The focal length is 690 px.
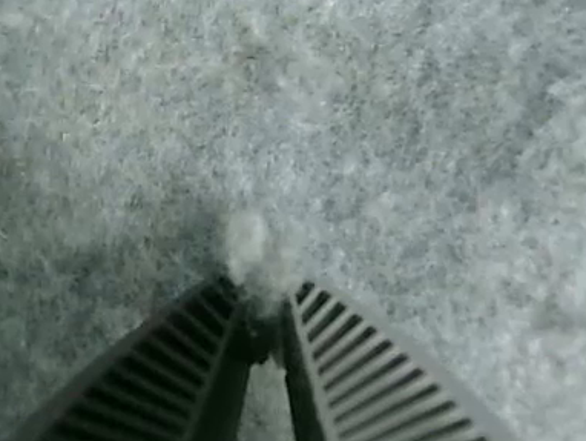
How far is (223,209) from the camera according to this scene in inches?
5.30

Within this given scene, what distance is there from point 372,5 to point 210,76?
0.034 meters

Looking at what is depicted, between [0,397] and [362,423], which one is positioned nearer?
[362,423]

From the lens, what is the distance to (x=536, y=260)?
12.5 centimetres

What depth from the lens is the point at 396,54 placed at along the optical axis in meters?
0.129

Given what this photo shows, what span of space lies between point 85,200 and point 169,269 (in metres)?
0.022

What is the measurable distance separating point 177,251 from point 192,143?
0.021 m

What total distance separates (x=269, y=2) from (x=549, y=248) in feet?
0.228

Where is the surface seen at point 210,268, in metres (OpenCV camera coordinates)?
(-0.016, 0.009, 0.135)

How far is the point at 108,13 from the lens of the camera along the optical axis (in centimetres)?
13.8

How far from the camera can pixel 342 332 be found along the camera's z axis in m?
0.108

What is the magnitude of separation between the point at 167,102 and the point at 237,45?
0.70 inches

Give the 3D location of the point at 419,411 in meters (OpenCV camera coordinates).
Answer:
(0.016, 0.024, 0.090)

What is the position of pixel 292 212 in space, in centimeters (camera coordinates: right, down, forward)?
(0.0, -0.1, 13.2)

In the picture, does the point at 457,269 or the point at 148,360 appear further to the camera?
the point at 457,269

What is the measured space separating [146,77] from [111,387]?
0.065 metres

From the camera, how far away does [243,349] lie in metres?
0.121

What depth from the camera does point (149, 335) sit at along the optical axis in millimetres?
108

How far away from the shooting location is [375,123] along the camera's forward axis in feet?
0.425

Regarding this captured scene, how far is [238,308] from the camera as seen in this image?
0.120 m

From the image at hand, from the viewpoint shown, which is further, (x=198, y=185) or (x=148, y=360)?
(x=198, y=185)
